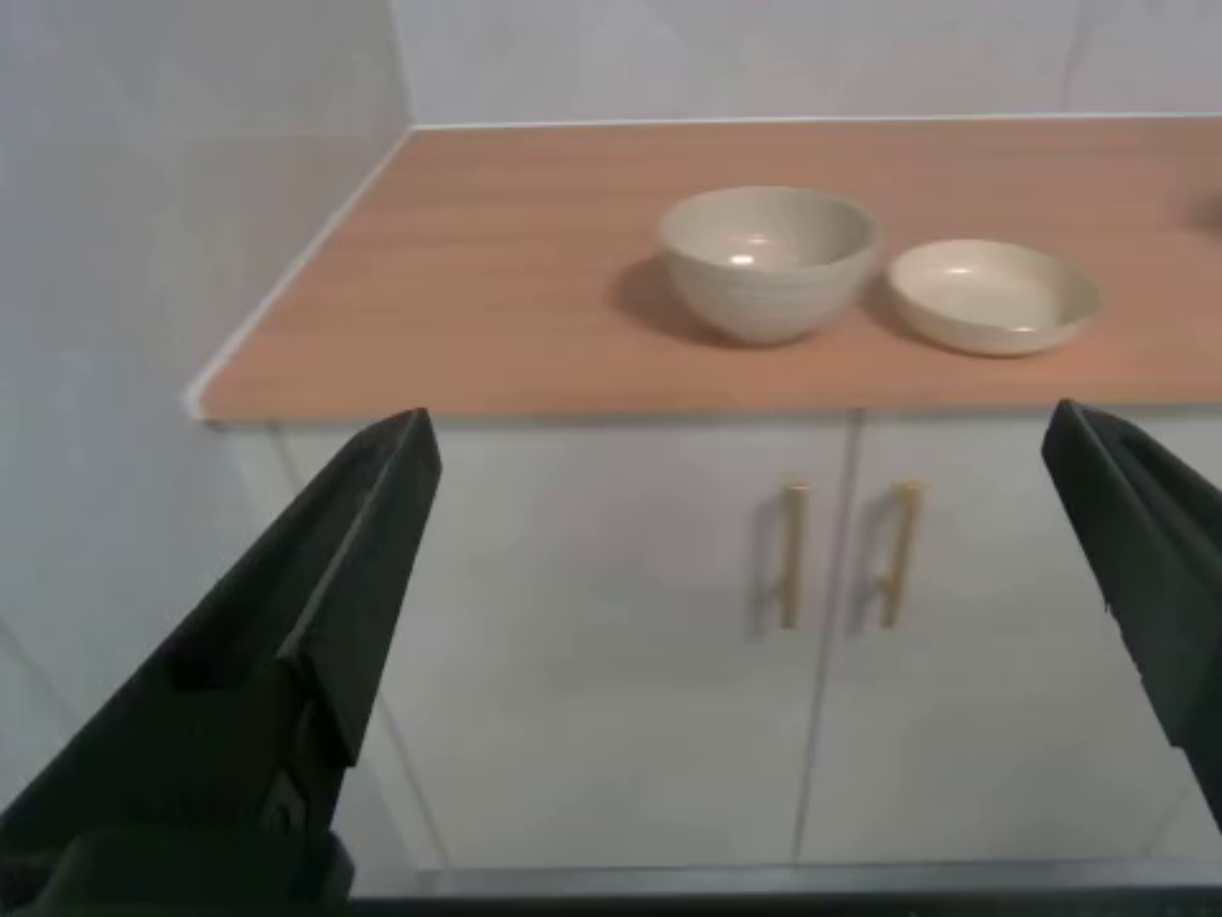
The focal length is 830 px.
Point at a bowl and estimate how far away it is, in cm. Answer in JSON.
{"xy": [770, 245], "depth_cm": 59.7}
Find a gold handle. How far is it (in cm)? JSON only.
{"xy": [910, 492], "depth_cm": 57.5}
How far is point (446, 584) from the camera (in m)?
0.629
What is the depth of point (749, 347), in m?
0.546
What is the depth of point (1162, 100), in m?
0.952
